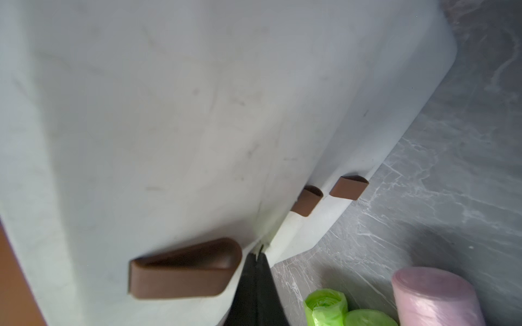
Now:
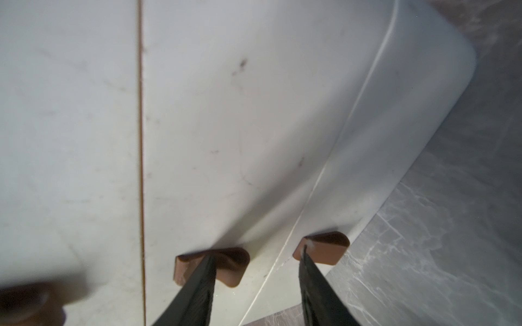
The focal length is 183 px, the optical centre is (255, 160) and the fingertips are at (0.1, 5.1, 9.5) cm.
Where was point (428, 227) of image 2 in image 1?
[420, 164]
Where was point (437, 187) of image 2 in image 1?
[427, 136]
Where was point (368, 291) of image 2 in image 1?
[374, 219]
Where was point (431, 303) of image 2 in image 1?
[421, 214]
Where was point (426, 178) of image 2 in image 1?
[420, 131]
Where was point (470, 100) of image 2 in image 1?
[451, 76]
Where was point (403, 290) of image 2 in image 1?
[402, 211]
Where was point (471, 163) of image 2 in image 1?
[450, 117]
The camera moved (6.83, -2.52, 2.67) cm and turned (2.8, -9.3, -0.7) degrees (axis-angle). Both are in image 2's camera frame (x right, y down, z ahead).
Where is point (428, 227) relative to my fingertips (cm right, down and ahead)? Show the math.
Match in image 1: (420, 164)
Lens distortion: small
With the camera's turn undone = (420, 164) rotated by (-2.8, 9.3, 0.7) degrees = (484, 177)
Disparity in x = 484 − 428 = 56 px
Pixels from centre = 484 − 255 = 229 px
Depth = (focal length × move right − pixels from centre × move ahead) ÷ disparity = (183 × 6.83 − 229 × 2.67) ÷ 56 = (1249.89 − 611.43) ÷ 56 = 638.46 ÷ 56 = 11.4 cm
Right of the camera ≈ 10.8 cm
Down from the camera ≈ 3.9 cm
From the fingertips = (right, down, depth) − fingertips = (10.8, 3.9, 11.4) − (0.1, 5.1, 9.5) = (10.7, -1.2, 1.9) cm
Between the fingers? no
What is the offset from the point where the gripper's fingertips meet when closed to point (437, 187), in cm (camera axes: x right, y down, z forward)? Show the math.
Match in image 1: (427, 136)
Lens distortion: small
With the camera's turn undone = (427, 136) rotated by (-2.8, 9.3, 0.7) degrees = (493, 144)
Disparity in x = 493 − 437 = 56 px
Pixels from centre = 493 − 255 = 238 px
Depth = (focal length × move right − pixels from centre × move ahead) ÷ disparity = (183 × 6.83 − 238 × 2.67) ÷ 56 = (1249.89 − 635.46) ÷ 56 = 614.43 ÷ 56 = 11.0 cm
Right of the camera = (x − centre x) × depth ÷ focal length = (437 − 255) × 11.0 ÷ 183 = 10.9 cm
Down from the camera = (y − centre y) × depth ÷ focal length = (187 − 160) × 11.0 ÷ 183 = 1.6 cm
From the fingertips = (right, down, depth) − fingertips = (10.9, 1.6, 11.0) − (0.1, 5.1, 9.5) = (10.8, -3.5, 1.5) cm
Between the fingers? no
